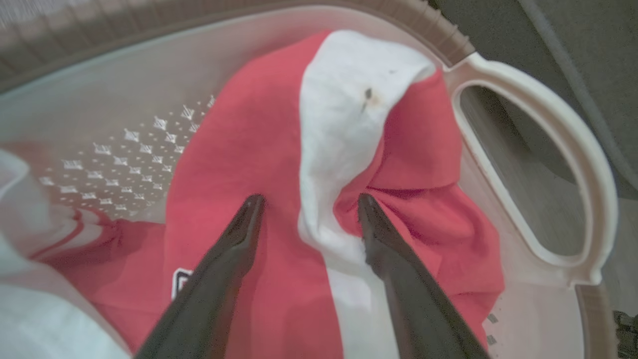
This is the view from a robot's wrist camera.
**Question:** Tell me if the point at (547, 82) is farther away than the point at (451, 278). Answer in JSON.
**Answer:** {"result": true}

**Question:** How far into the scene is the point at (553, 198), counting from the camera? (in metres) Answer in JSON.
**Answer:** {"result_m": 0.358}

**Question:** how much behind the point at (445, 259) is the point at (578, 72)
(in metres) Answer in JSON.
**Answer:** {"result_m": 0.072}

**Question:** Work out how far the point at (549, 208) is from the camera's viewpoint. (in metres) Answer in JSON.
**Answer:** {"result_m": 0.354}

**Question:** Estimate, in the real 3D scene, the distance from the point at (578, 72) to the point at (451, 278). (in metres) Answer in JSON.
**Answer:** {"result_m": 0.218}

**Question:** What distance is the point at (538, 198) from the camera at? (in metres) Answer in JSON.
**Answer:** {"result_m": 0.348}

